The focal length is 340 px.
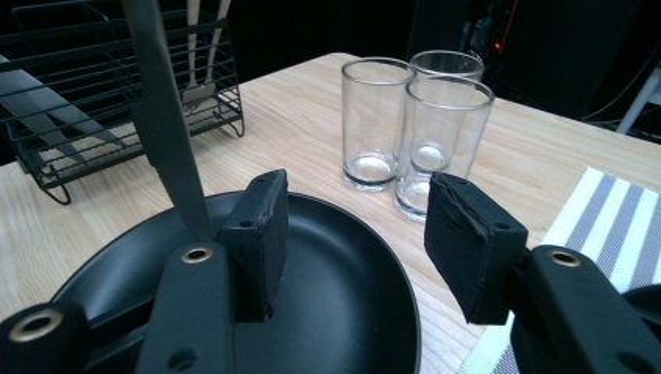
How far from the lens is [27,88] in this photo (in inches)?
10.44

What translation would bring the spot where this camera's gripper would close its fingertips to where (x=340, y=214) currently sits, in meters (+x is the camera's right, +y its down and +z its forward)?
(-0.001, 0.014, 0.138)

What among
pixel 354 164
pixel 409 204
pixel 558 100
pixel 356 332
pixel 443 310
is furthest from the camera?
pixel 558 100

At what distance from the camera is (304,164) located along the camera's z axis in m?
0.367

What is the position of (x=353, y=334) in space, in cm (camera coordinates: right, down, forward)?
(1.4, 8.6, 19.6)

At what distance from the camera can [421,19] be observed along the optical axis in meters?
1.385

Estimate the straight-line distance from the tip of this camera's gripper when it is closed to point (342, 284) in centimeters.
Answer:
12.4

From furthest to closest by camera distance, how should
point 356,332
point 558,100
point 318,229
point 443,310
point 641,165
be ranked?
1. point 558,100
2. point 641,165
3. point 318,229
4. point 443,310
5. point 356,332

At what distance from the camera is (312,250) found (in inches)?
9.65

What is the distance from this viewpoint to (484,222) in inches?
2.90

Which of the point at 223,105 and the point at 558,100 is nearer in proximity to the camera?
the point at 223,105

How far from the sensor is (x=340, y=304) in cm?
21.2

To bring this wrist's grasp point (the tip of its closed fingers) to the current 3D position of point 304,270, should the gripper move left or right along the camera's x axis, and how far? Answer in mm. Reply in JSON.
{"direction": "left", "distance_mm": 26}

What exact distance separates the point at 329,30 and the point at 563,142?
1.258 m

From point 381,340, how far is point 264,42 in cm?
139.5

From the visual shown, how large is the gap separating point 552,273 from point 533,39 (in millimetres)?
1976

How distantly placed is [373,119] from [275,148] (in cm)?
15.0

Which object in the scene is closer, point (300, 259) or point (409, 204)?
point (300, 259)

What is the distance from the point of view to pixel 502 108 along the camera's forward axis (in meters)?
0.468

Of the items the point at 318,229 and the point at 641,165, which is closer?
the point at 318,229

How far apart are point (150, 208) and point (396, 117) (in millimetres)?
237

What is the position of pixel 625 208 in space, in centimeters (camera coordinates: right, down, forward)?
(27.2, 1.9, 30.8)

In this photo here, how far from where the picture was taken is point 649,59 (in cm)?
144.2

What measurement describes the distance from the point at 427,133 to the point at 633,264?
0.624 feet

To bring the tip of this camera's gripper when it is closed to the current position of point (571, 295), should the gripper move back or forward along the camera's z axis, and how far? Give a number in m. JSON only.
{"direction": "back", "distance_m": 0.057}

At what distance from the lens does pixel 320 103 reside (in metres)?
0.484

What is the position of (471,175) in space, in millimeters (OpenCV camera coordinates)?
(146, -12, 348)
